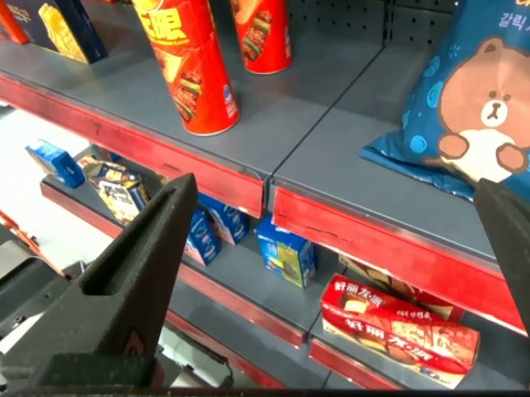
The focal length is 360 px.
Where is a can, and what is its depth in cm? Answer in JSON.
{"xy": [176, 20], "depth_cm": 30.5}
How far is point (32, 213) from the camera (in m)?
1.813
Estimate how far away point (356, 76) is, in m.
0.457
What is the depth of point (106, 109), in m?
0.452
